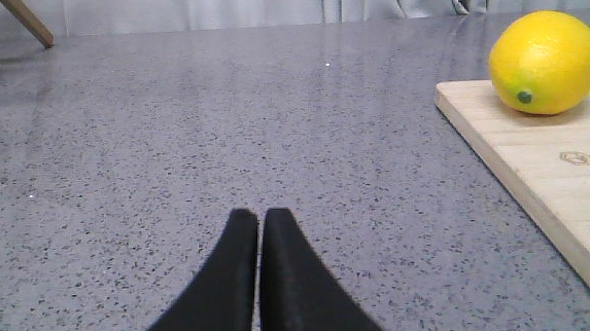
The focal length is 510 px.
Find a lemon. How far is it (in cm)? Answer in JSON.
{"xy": [541, 64], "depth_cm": 31.7}
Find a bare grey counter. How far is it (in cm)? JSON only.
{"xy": [189, 133], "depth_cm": 39.5}
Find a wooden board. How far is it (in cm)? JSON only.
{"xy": [539, 173], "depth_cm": 27.6}
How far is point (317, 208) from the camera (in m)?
0.289
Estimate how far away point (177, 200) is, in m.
0.304
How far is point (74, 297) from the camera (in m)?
0.235
